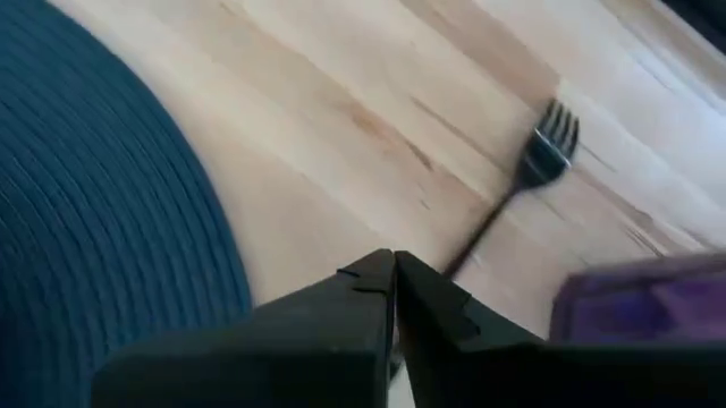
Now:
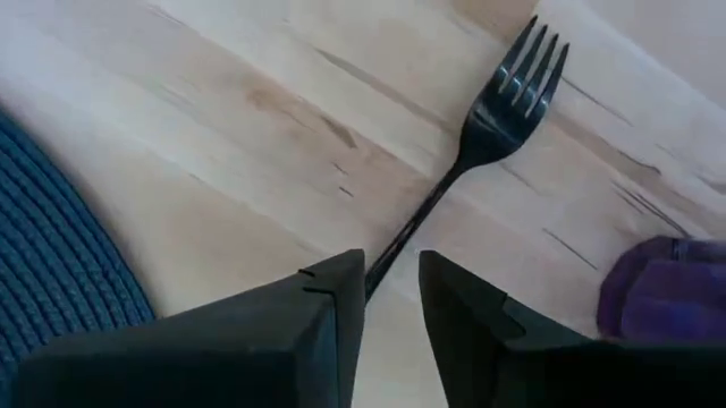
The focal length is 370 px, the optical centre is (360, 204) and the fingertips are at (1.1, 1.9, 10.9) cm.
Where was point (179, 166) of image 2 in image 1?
[291, 165]
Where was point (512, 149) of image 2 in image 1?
[546, 181]
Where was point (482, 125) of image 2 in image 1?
[527, 167]
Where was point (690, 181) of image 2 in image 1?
[674, 228]
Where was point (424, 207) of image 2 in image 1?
[486, 224]
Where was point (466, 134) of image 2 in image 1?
[518, 173]
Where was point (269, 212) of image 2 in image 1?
[361, 212]
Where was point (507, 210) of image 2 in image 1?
[546, 235]
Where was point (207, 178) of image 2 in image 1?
[313, 177]
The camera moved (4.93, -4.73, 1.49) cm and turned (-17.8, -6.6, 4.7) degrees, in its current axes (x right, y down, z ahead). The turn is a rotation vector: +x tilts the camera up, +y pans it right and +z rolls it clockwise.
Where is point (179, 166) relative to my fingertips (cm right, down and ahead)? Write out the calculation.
In image 1: (291, 165)
Lens distortion: small
With the camera's turn undone = (291, 165) rotated by (17.8, 6.6, -4.7) degrees = (323, 47)
Parallax in x = 323 - 179 = 144 px
Pixels from centre = 323 - 360 = -37 px
Depth = (focal length * move right - pixels from centre * move ahead) / parallax = (370 * 4.93 - (-37) * 1.49) / 144 = (1824.1 - (-55.13)) / 144 = 1879.23 / 144 = 13.1 cm
Right of the camera = (x - centre x) * depth / focal length = (179 - 360) * 13.1 / 370 = -6.4 cm
Down from the camera = (y - centre y) * depth / focal length = (166 - 204) * 13.1 / 370 = -1.3 cm
Offset = (right, down, depth) - fingertips = (-6.4, -1.3, 13.1) - (1.1, 1.9, 10.9) = (-7.5, -3.2, 2.2) cm
Between the fingers? no
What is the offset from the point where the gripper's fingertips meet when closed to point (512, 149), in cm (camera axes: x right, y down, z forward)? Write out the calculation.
In image 1: (546, 181)
Lens distortion: small
With the camera's turn undone = (546, 181) rotated by (17.8, 6.6, -4.7) degrees = (614, 33)
Parallax in y = 33 - 149 = -116 px
Pixels from centre = 33 - 204 = -171 px
Depth = (focal length * move down - pixels from centre * move ahead) / parallax = (370 * (-4.73) - (-171) * 1.49) / (-116) = (-1750.1 - (-254.79)) / (-116) = -1495.31 / (-116) = 12.9 cm
Right of the camera = (x - centre x) * depth / focal length = (512 - 360) * 12.9 / 370 = 5.3 cm
Down from the camera = (y - centre y) * depth / focal length = (149 - 204) * 12.9 / 370 = -1.9 cm
Offset = (right, down, depth) - fingertips = (5.3, -1.9, 12.9) - (1.1, 1.9, 10.9) = (4.2, -3.8, 2.0) cm
Between the fingers? no
